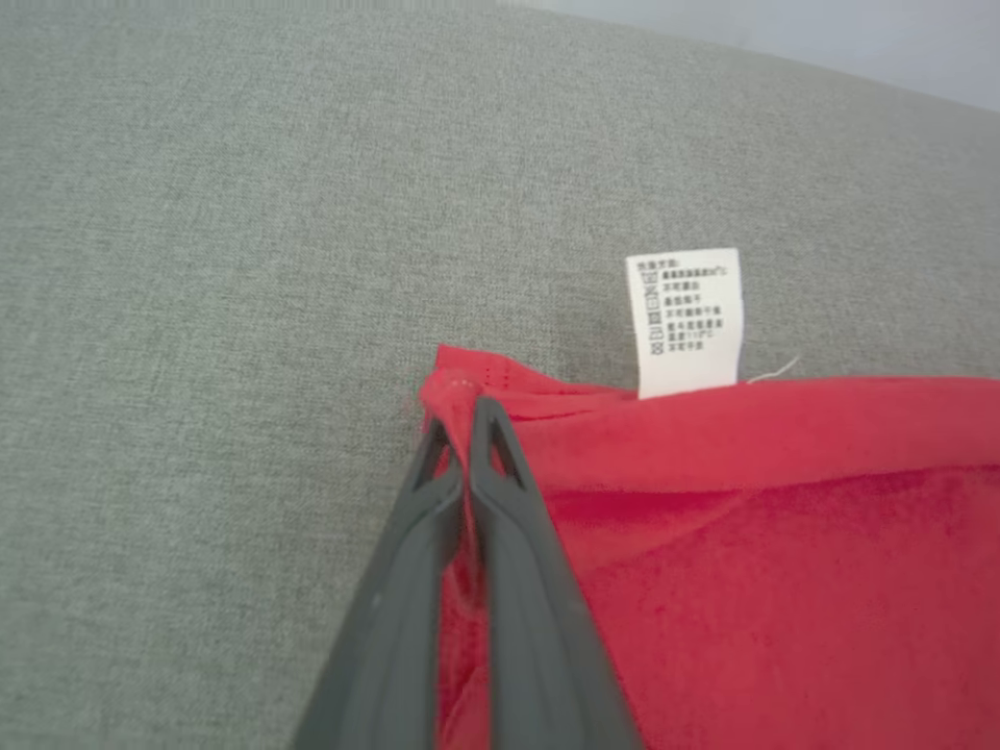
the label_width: 2.4 cm
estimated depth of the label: 11.2 cm
